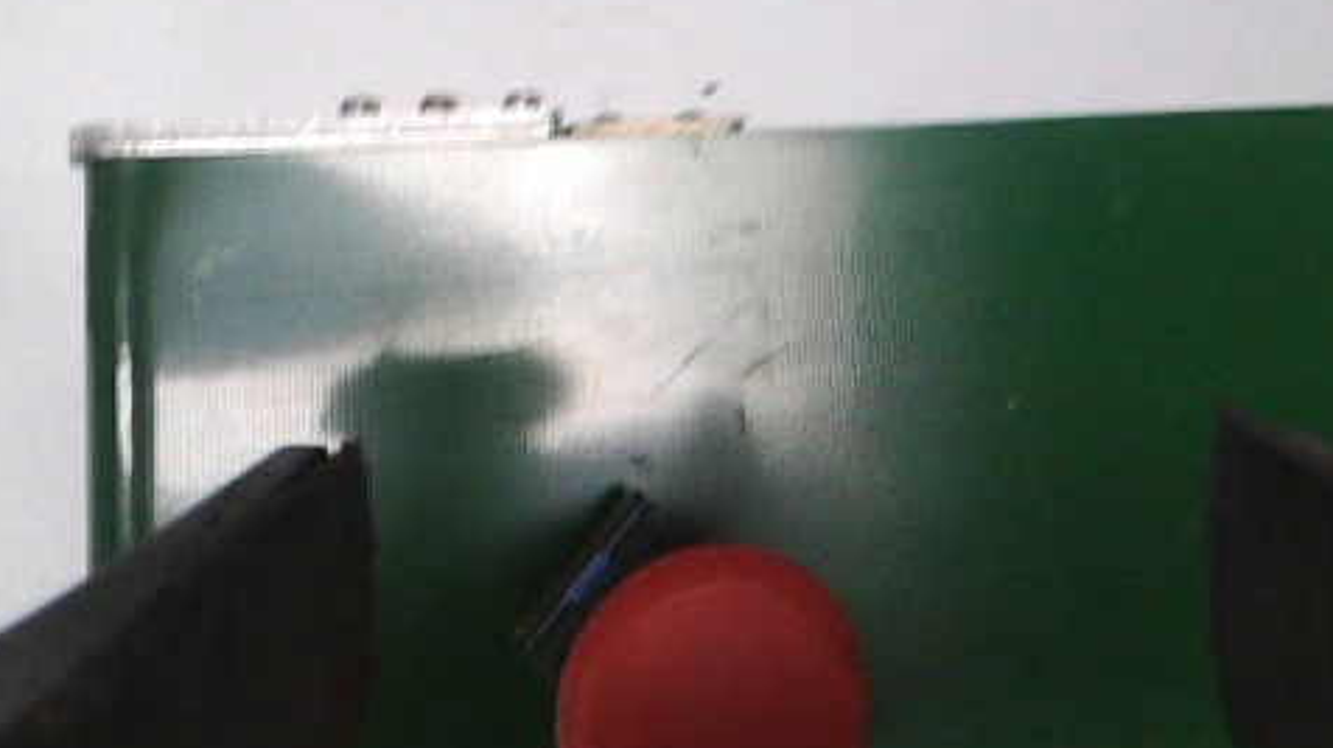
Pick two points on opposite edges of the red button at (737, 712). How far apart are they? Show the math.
Physical size: about 3.9 cm
Edge pixels: (558, 712), (866, 712)
Size in pixels = 866 - 558 = 308 px
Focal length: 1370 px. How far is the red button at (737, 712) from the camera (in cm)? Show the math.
Depth = focal length * physical size / size in pixels = 1370 * 3.9 / 308 = 17.3 cm
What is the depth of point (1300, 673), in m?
0.098
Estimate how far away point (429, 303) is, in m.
0.234
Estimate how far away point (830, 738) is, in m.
0.175
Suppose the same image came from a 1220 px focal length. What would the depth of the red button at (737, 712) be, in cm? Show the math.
Depth = focal length * physical size / size in pixels = 1220 * 3.9 / 308 = 15.4 cm
